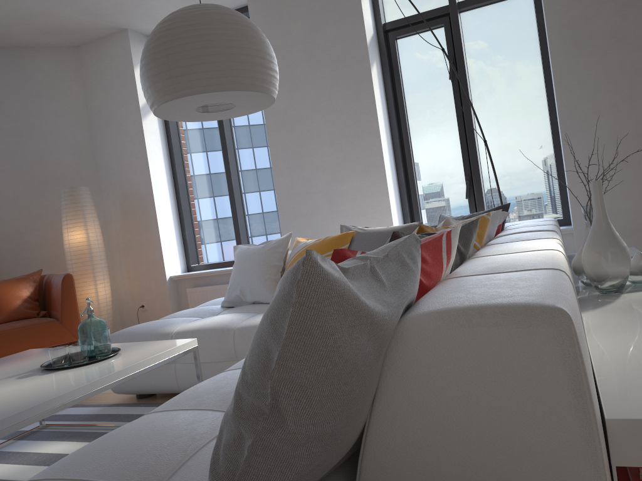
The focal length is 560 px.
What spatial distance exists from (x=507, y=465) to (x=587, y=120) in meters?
3.61

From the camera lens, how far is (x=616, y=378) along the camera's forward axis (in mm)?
1096

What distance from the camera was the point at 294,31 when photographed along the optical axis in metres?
4.64

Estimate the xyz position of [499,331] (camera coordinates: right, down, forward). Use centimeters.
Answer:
(27, 14, 83)

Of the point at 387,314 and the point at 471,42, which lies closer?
the point at 387,314

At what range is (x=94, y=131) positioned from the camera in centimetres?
555

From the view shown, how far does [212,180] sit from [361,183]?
179 centimetres

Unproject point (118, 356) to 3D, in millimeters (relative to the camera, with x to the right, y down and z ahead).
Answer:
(-874, 503, 2404)

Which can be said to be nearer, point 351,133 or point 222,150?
point 351,133

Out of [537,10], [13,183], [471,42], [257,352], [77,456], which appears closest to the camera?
[257,352]

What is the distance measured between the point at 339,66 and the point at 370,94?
362mm

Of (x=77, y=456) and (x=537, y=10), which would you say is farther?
(x=537, y=10)

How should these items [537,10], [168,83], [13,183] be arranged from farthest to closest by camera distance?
1. [13,183]
2. [537,10]
3. [168,83]

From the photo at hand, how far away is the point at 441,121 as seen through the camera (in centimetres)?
470

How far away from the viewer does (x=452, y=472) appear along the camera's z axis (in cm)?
87

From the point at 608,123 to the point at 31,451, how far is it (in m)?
3.99

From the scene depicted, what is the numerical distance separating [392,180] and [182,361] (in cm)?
236

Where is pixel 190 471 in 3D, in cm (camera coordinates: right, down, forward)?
(-27, 48, 116)

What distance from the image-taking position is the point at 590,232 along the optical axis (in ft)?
6.42

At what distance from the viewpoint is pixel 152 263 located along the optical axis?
5411 mm

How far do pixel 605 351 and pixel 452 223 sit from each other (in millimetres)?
969

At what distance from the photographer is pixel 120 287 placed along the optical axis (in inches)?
220

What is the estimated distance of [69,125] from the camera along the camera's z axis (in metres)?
5.50
